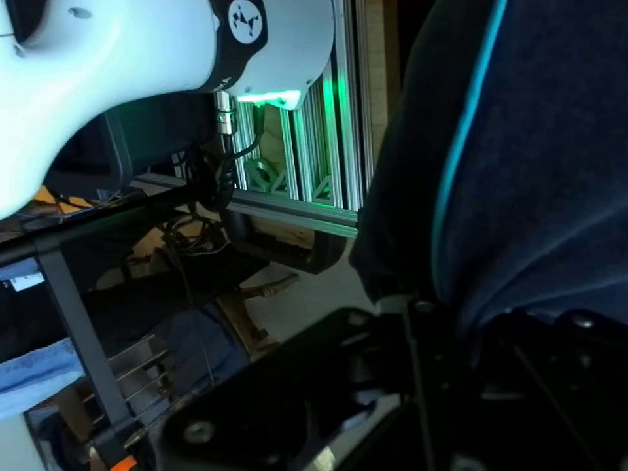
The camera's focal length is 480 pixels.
The z-distance from the camera to point <7, 372> is 1510 millimetres.
From the lens, point <289, 318> is about 2128 millimetres away.
From where the picture was taken, point <102, 71> is about 378 millimetres away.
As for point <82, 177> and point <167, 224>, the farther away is point <167, 224>.
Point <167, 224> lies at a distance from point <289, 318> of about 1259 millimetres.
Measured point to point, point <102, 71> and point <339, 147> are 263 millimetres apart.
